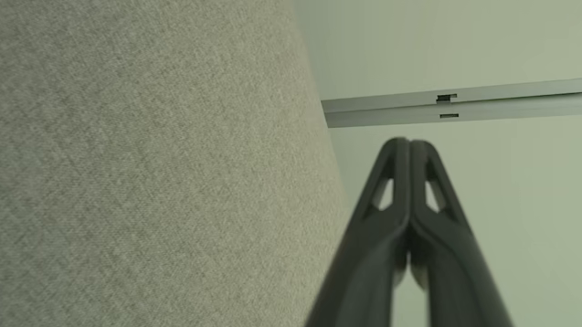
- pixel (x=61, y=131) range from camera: 0.169 m
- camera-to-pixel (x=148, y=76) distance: 0.207 m
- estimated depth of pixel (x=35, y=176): 0.161 m
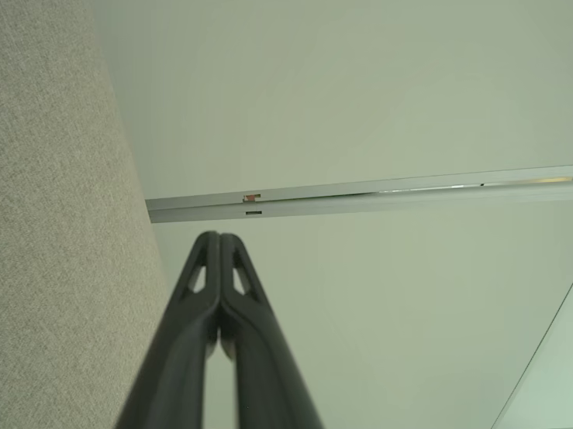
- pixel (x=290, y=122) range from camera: 0.685 m
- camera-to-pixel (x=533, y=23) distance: 0.660 m
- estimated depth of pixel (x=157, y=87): 0.620 m
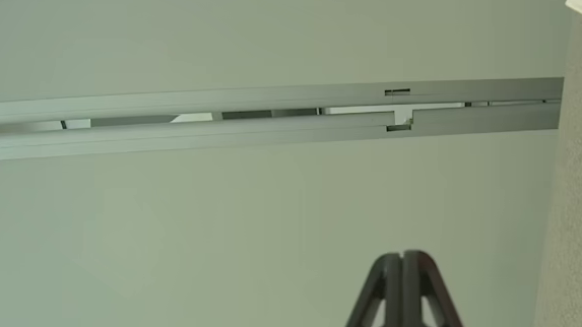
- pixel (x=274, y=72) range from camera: 0.491 m
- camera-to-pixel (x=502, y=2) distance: 0.442 m
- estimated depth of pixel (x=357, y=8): 0.464 m
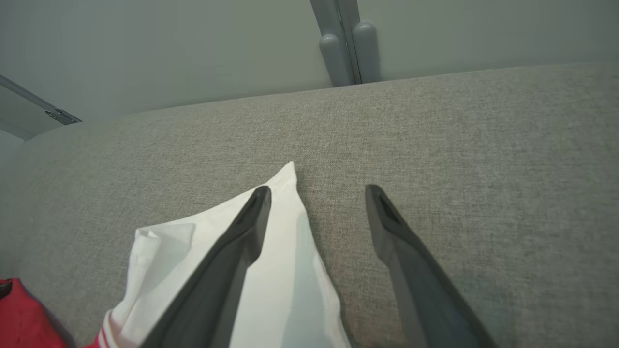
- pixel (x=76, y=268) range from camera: 0.175 m
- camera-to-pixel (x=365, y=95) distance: 0.180 m
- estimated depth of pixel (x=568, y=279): 0.088 m
